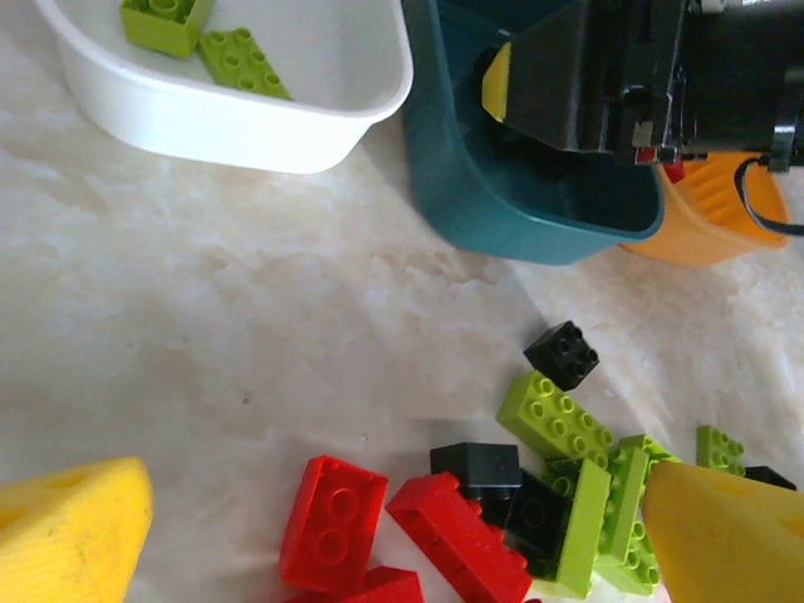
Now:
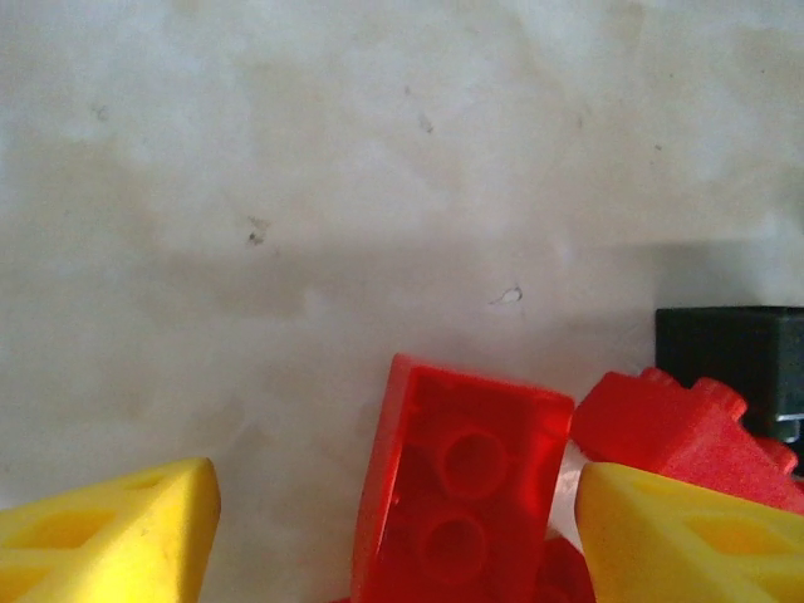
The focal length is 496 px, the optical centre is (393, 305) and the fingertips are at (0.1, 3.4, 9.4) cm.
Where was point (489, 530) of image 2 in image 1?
[348, 539]
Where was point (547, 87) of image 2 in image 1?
[380, 346]
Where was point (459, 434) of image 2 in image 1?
[338, 489]
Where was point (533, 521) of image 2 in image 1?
[369, 536]
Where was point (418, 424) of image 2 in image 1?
[321, 485]
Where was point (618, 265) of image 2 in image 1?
[413, 428]
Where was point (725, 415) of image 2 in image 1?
[449, 485]
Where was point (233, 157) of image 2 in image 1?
[240, 363]
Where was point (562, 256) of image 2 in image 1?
[386, 421]
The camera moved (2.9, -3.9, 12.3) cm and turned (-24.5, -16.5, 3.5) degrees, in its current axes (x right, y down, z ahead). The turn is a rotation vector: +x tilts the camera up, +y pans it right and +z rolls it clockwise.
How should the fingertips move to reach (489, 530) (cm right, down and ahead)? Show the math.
In image 1: (348, 539)
Lens distortion: small
Without the rotation = (348, 539) rotated by (24.5, 16.5, -3.5) degrees = (499, 310)
Disparity in y = 310 − 530 = -220 px
Pixels from centre = 310 − 305 = 5 px
Depth = (focal length × move down − pixels from centre × move ahead) / disparity = (496 × (-3.9) − 5 × 12.3) / (-220) = (-1934.4 − 61.5) / (-220) = -1995.9 / (-220) = 9.1 cm
Right of the camera = (x − centre x) × depth / focal length = (489 − 393) × 9.1 / 496 = 1.8 cm
Down from the camera = (y − centre y) × depth / focal length = (530 − 305) × 9.1 / 496 = 4.1 cm
Offset = (right, down, depth) − fingertips = (1.8, 4.1, 9.1) − (0.1, 3.4, 9.4) = (1.7, 0.7, -0.3) cm
Would closing now pinch that exact spot? yes
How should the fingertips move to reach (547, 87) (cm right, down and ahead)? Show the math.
In image 1: (380, 346)
Lens distortion: small
Without the rotation = (380, 346) rotated by (24.5, 16.5, -3.5) degrees = (528, 119)
Disparity in y = 119 − 87 = 32 px
Pixels from centre = 119 − 305 = -186 px
Depth = (focal length × move down − pixels from centre × move ahead) / disparity = (496 × (-3.9) − (-186) × 12.3) / 32 = (-1934.4 − (-2287.8)) / 32 = 353.4 / 32 = 11.0 cm
Right of the camera = (x − centre x) × depth / focal length = (547 − 393) × 11.0 / 496 = 3.4 cm
Down from the camera = (y − centre y) × depth / focal length = (87 − 305) × 11.0 / 496 = -4.8 cm
Offset = (right, down, depth) − fingertips = (3.4, -4.8, 11.0) − (0.1, 3.4, 9.4) = (3.3, -8.2, 1.6) cm
Would closing now pinch that exact spot? no
